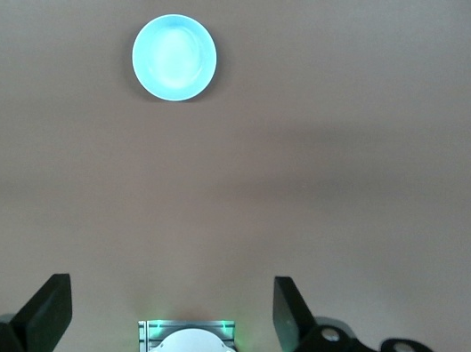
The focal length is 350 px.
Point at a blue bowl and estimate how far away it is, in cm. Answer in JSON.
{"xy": [174, 58], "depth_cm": 53.3}
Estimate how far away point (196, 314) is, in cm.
69.4
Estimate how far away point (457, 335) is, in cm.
74.1
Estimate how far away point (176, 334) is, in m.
0.683
